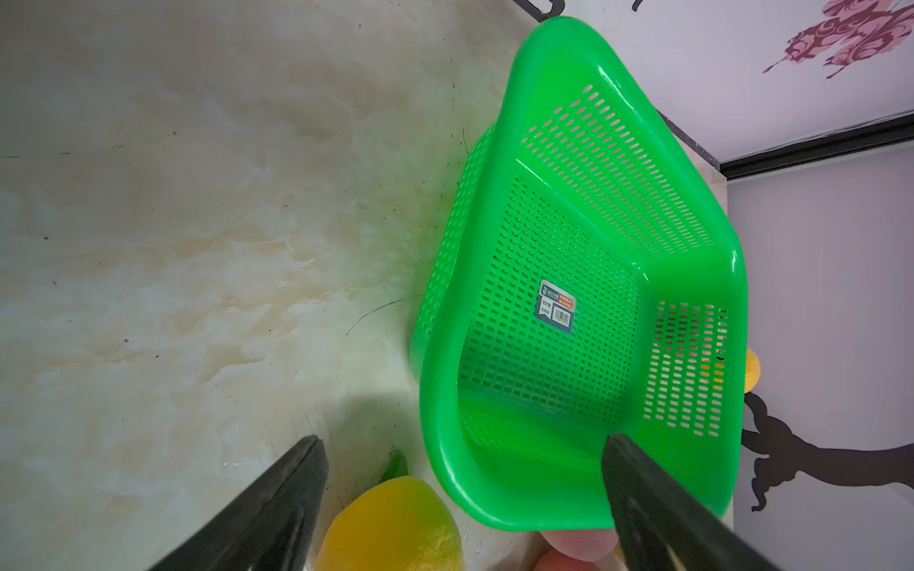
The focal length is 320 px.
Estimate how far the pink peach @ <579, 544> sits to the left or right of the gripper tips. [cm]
right: 8.9 cm
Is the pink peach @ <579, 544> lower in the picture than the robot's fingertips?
yes
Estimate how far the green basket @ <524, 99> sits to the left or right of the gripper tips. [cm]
right: 3.2 cm
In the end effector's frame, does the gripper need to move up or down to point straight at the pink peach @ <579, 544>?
down
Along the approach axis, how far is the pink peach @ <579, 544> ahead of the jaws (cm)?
6.4 cm
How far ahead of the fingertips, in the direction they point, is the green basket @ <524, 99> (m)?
0.115 m
